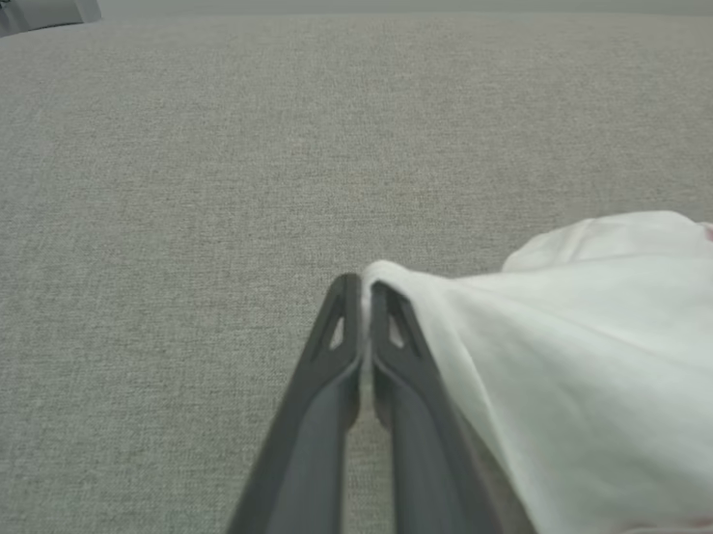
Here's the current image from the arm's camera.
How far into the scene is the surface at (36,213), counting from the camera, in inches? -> 8.8 in
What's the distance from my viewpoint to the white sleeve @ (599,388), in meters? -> 0.102 m
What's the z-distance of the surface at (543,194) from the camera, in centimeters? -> 22.8 cm
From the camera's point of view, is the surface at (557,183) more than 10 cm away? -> Yes
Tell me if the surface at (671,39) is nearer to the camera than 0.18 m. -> No
